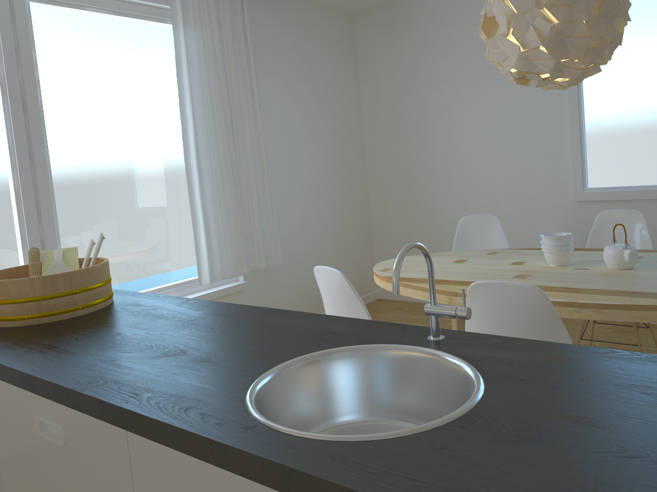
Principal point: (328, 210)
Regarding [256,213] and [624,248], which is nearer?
[624,248]

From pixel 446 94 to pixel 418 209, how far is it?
1048mm

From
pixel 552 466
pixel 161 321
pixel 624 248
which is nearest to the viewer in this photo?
pixel 552 466

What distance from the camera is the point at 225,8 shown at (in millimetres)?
4016

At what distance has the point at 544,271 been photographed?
2752mm

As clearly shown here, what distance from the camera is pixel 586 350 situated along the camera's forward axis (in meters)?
1.04

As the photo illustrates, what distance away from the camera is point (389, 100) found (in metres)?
5.19

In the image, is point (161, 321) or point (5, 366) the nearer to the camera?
point (5, 366)

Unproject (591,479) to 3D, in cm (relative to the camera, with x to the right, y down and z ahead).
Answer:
(30, 31, 64)

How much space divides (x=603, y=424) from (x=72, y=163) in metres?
3.18

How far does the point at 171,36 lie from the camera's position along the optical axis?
3839mm

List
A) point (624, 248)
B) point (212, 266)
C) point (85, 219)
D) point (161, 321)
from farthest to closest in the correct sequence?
point (212, 266) → point (85, 219) → point (624, 248) → point (161, 321)

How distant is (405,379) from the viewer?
1133mm

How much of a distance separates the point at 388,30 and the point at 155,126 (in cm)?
242

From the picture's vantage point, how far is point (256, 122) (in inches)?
167

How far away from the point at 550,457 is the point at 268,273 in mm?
3757

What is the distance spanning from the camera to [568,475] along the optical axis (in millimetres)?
655

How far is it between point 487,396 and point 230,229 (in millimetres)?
3201

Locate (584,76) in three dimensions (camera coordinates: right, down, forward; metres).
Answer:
(1.16, -0.61, 2.57)

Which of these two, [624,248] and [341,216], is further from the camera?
[341,216]

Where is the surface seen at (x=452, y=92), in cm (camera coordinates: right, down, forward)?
(104, -100, 480)

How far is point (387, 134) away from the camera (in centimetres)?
525

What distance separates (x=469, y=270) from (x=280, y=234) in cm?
191
